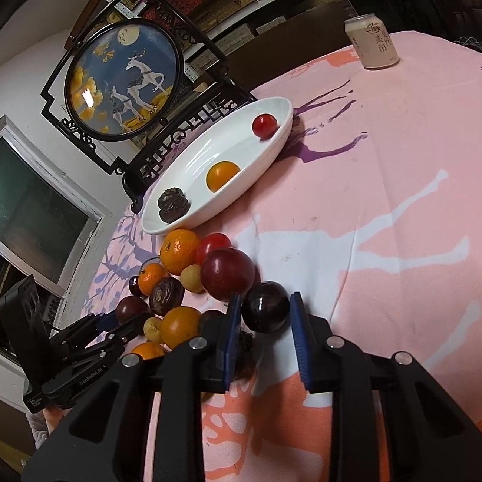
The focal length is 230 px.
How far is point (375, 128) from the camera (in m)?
0.17
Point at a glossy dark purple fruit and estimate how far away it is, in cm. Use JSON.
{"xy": [265, 309], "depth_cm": 11.3}
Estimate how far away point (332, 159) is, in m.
0.18
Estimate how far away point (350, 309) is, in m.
0.11
